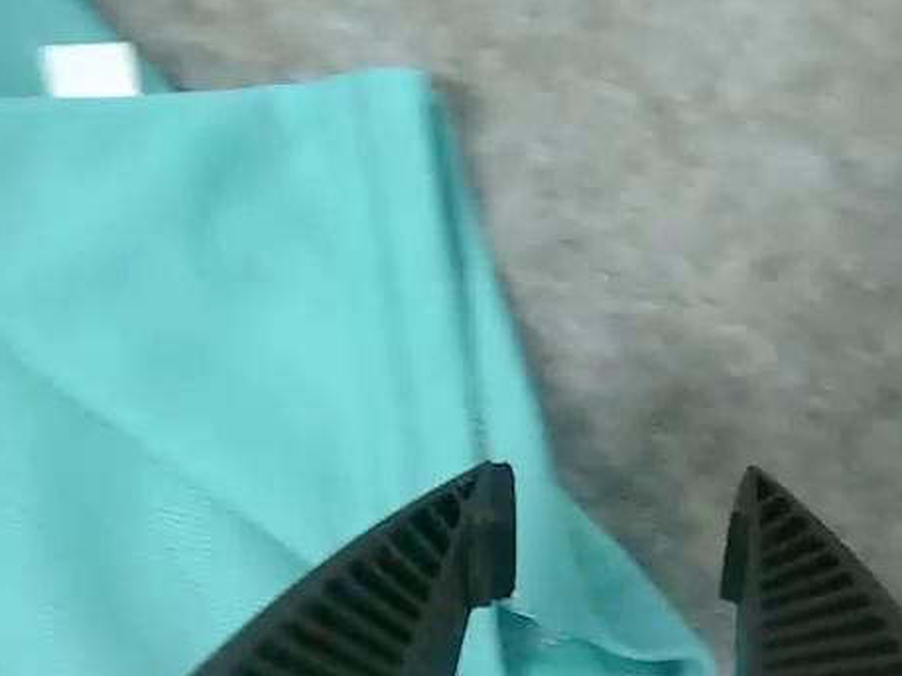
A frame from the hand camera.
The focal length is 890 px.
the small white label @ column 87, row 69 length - 17 mm
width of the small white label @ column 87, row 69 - 10 mm
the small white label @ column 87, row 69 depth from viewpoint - 168 mm
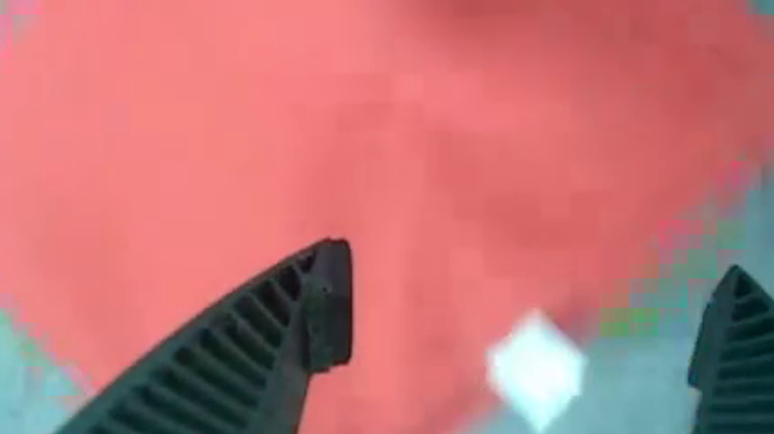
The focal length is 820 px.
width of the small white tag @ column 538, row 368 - 22 mm
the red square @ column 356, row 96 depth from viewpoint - 198 mm
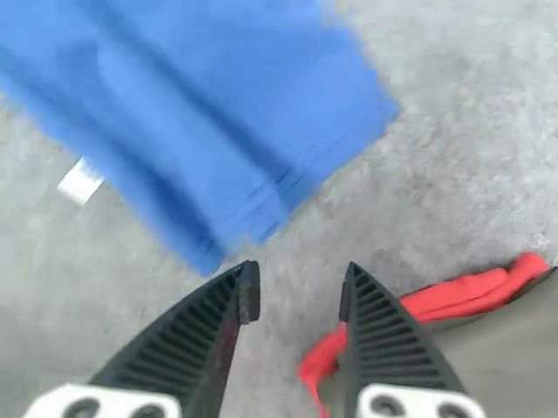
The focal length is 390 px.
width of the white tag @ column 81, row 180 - 19 mm
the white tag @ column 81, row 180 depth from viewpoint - 196 mm
